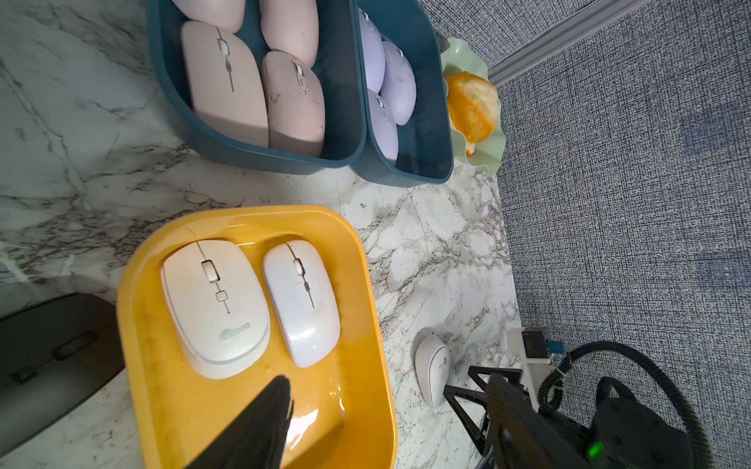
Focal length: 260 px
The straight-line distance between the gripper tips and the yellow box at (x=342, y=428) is 0.22 m.
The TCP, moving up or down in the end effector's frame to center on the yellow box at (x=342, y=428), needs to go 0.19 m down.
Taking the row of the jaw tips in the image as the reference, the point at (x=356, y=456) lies below it.
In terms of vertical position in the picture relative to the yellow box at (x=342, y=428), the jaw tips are further up.
